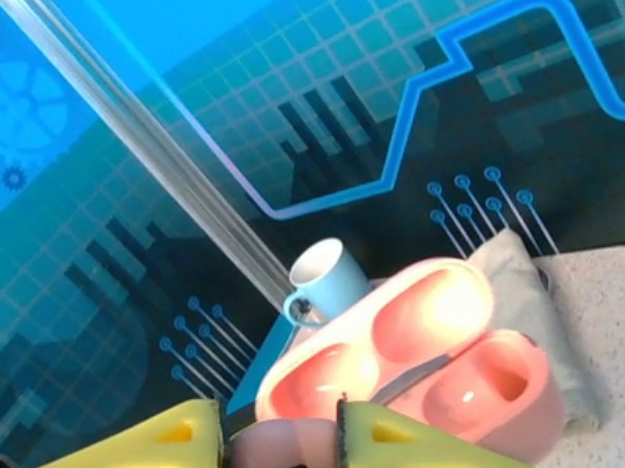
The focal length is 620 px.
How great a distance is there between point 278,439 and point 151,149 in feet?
2.653

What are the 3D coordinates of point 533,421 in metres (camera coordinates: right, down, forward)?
(0.046, 0.039, 0.131)

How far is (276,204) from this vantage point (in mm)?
871

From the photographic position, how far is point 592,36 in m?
0.526

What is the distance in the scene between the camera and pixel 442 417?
0.453ft

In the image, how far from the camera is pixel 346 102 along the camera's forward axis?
2.257 ft

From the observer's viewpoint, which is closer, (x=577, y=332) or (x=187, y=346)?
(x=577, y=332)

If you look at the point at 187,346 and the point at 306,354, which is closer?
the point at 306,354

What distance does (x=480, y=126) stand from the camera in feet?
2.085

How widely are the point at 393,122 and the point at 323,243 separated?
0.685 feet

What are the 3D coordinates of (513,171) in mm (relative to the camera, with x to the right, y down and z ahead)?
(211, -67, 658)

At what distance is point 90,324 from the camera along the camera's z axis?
2.529ft

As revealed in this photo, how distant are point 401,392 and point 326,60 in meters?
0.564

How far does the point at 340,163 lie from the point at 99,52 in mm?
363

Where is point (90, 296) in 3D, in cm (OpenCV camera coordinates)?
(-28.7, 8.1, 77.7)

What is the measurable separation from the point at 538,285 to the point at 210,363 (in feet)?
1.543

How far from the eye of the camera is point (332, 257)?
2.652 ft

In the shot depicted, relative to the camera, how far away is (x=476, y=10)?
55.2cm

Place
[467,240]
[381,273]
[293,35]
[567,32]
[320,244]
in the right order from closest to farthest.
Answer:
[567,32] < [293,35] < [467,240] < [320,244] < [381,273]

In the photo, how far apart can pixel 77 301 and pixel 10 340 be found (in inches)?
3.71

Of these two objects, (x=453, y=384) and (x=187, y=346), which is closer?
(x=453, y=384)

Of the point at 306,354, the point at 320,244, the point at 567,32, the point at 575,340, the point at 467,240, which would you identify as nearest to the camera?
the point at 306,354

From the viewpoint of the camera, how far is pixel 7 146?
28.80 inches
